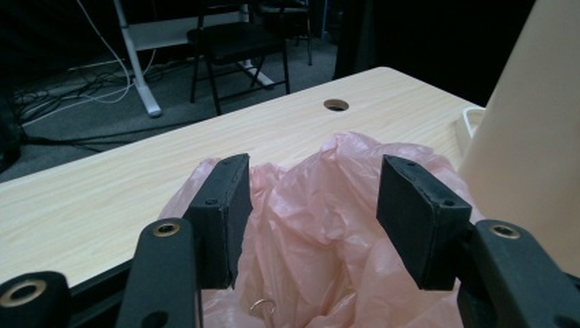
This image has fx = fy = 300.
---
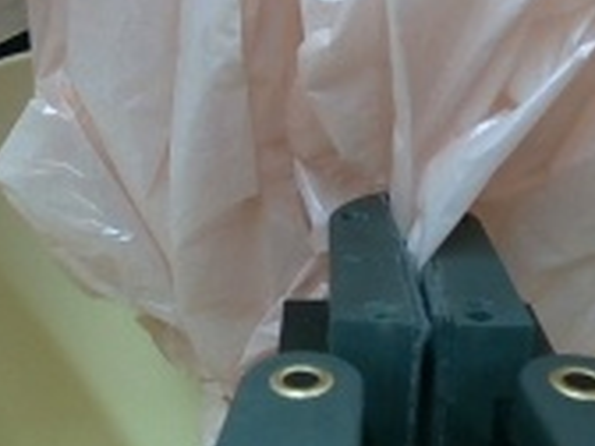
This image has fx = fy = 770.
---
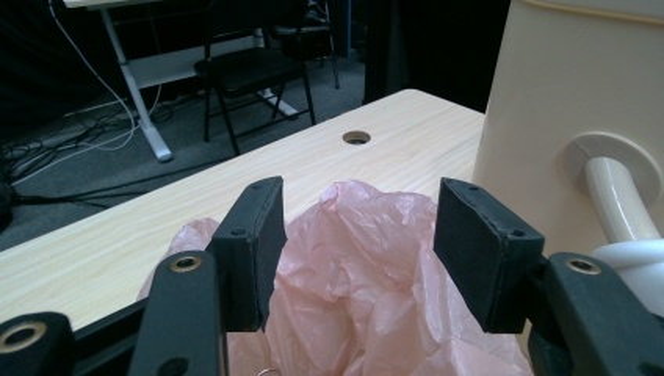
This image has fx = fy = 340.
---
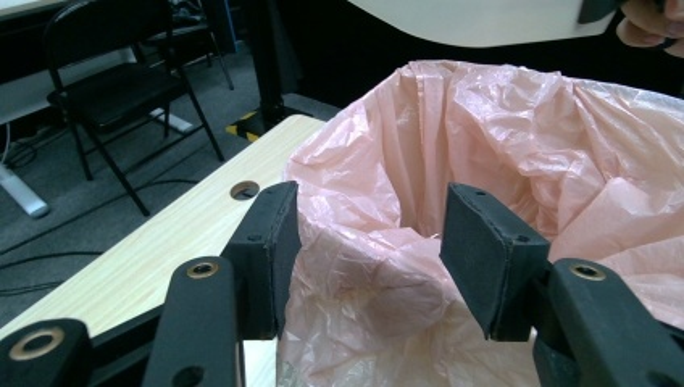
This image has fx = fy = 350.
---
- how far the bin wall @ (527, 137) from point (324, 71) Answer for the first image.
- 2.15 m
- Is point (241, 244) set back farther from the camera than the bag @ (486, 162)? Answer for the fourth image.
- nope
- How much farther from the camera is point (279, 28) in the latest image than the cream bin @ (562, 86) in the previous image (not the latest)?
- 1.45 m
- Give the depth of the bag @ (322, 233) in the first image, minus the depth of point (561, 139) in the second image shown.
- 0.13 m
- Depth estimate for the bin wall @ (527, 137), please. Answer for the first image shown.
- 0.16 m
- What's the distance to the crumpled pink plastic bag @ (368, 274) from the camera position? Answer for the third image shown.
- 0.23 m
